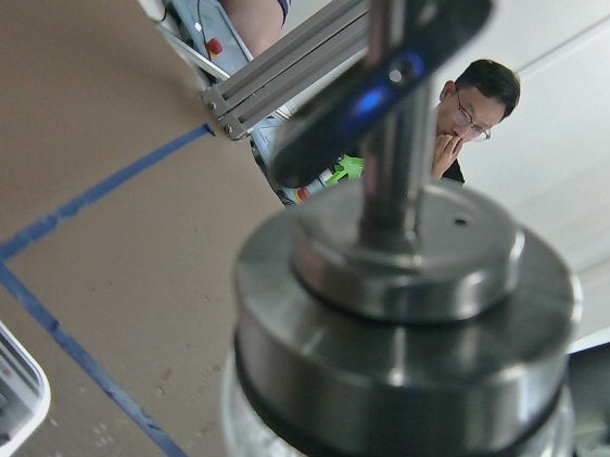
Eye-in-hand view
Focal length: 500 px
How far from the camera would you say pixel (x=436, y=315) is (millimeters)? 154 millimeters
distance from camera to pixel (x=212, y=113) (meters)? 0.614 meters
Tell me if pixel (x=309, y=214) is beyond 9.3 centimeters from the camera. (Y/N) Y
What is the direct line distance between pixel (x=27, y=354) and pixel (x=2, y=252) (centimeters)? 7.2 centimeters
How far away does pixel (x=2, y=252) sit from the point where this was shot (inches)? 11.3 inches
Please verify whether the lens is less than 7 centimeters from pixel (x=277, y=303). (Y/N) N
